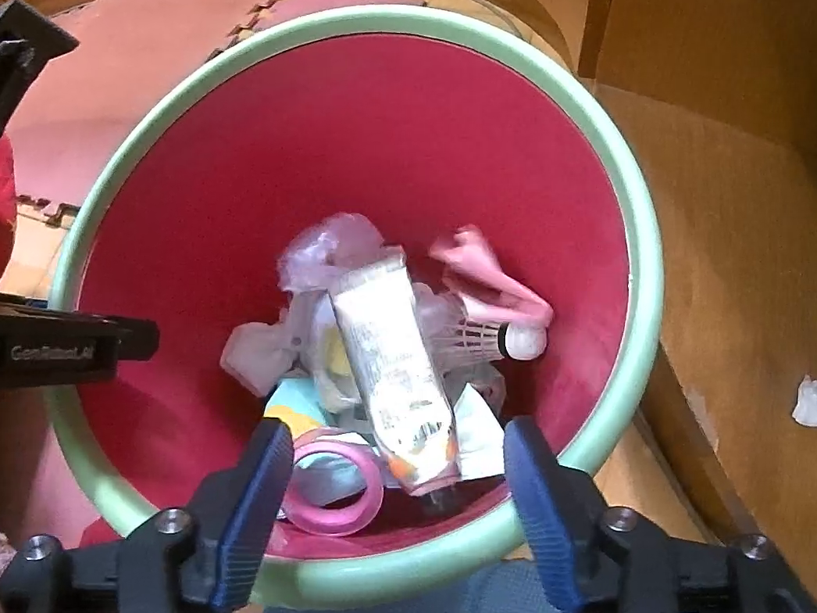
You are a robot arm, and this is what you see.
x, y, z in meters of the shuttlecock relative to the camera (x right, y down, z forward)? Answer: (0.052, 0.018, 0.243)
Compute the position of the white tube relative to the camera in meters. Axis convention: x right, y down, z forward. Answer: (0.000, 0.029, 0.202)
